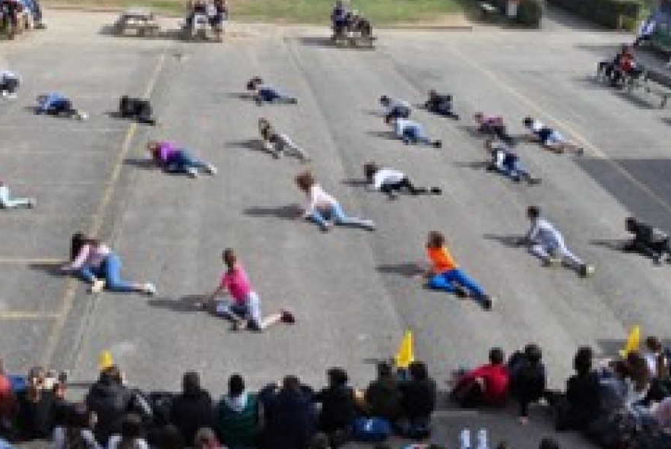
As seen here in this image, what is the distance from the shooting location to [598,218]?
2016 centimetres

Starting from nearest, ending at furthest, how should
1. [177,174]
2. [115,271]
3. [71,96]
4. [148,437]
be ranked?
[148,437]
[115,271]
[177,174]
[71,96]

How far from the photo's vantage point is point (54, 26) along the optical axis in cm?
3749

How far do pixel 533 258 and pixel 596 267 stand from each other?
1.08m

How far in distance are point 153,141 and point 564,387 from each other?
41.8 ft

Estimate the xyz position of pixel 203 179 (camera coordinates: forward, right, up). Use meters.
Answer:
(20.62, -2.71, 0.92)

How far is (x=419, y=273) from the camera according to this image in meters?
16.7

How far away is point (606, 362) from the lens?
44.0 ft

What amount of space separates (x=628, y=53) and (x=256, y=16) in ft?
53.4

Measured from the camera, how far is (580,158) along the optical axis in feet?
80.3

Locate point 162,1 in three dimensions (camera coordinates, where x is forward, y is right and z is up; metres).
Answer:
(43.85, -7.57, 9.77)

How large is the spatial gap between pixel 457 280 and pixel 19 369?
22.4 ft

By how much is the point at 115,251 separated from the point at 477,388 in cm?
698

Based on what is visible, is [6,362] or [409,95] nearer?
[6,362]

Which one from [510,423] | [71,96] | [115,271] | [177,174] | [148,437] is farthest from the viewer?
[71,96]

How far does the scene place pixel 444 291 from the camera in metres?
15.9

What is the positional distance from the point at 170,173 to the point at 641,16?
36.3m

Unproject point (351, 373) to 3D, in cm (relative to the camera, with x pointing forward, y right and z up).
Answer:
(1319, 21, -195)

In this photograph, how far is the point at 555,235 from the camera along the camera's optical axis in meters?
17.6

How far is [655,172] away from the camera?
23787 millimetres

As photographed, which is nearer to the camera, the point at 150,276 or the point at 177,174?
the point at 150,276

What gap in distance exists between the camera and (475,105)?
29470mm

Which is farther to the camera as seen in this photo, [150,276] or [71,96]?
[71,96]
